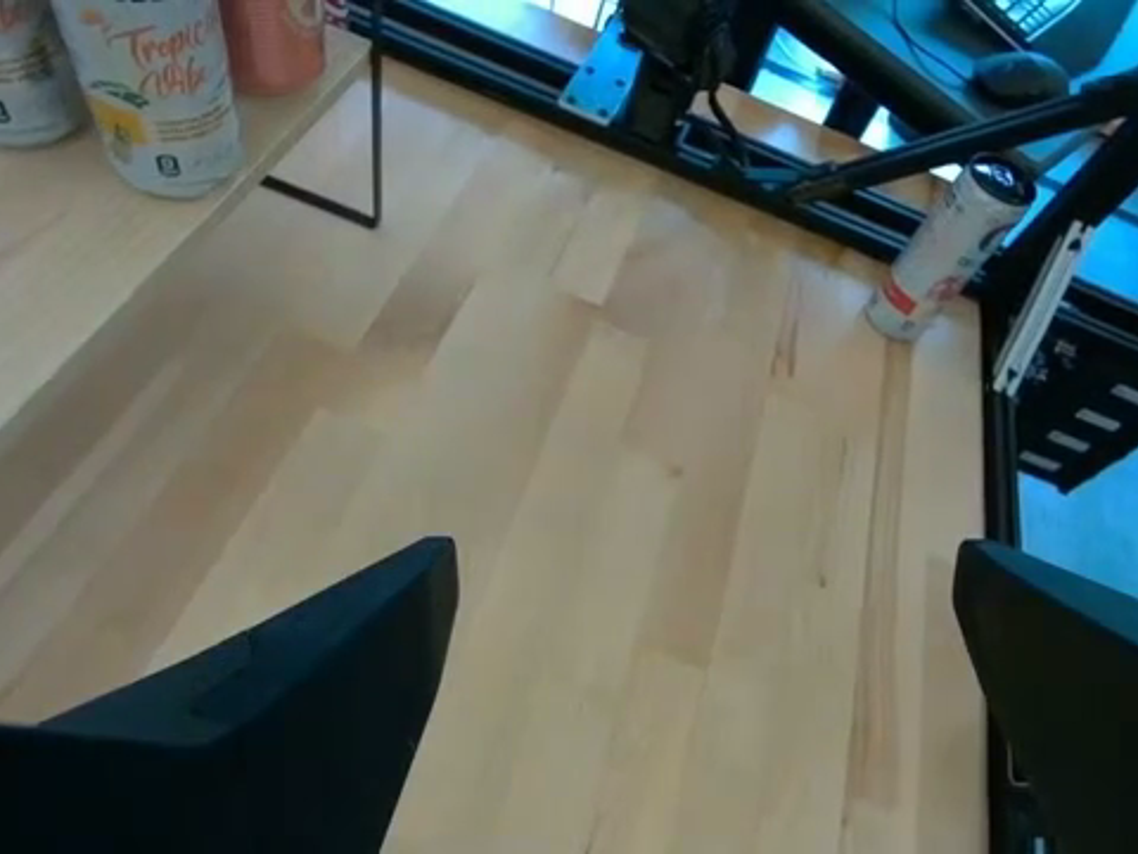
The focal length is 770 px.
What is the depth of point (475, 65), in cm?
68.6
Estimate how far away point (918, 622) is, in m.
0.517
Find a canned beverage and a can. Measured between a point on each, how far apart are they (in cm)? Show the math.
Canned beverage: pixel (987, 200), depth ≈ 54.4 cm
Can: pixel (148, 46), depth ≈ 29.2 cm
Offset in the image plane ≈ 43.9 cm
Depth offset = 54.4 - 29.2 = 25.2 cm
Straight-line distance = sqrt(offset in the image plane^2 + depth offset^2) = sqrt(43.9^2 + 25.2^2) = 50.6 cm
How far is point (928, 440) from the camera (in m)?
0.613
